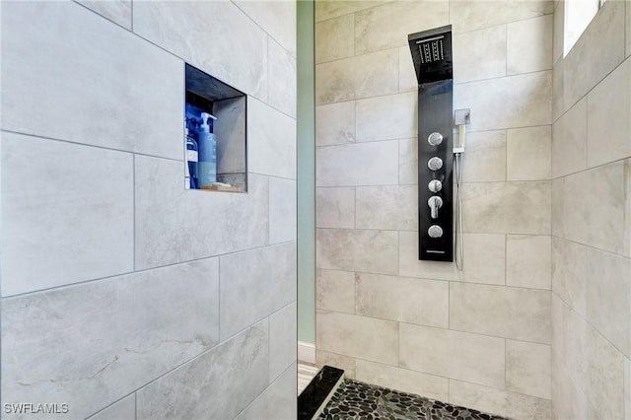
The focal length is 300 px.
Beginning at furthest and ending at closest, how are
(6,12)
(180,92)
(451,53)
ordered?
1. (451,53)
2. (180,92)
3. (6,12)

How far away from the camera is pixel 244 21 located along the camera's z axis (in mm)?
937

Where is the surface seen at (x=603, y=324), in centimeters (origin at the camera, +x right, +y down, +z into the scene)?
(95, 38, 100)

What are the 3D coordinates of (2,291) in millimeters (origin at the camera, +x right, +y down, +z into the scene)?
(-452, 118, 437)

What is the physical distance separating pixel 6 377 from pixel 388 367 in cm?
183

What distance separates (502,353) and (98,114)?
199cm

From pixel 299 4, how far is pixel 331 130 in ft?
2.64

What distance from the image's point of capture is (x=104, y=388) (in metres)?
0.57

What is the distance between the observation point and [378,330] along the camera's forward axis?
74.4 inches

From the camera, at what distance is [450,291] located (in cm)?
172

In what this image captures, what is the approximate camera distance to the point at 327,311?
2.04m

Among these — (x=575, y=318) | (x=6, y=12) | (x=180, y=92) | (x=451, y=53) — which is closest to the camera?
(x=6, y=12)

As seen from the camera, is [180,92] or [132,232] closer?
[132,232]

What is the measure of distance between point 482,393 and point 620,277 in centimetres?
110

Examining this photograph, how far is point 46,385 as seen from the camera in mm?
489

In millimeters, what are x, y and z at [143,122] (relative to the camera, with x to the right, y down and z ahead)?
(-361, -183, 635)

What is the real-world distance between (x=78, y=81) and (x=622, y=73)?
4.46 ft

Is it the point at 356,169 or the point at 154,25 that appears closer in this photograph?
the point at 154,25

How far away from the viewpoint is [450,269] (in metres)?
1.72

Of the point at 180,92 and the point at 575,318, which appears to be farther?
the point at 575,318

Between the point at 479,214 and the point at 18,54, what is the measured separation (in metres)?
1.82

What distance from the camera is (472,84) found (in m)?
1.66

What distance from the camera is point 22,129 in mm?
455
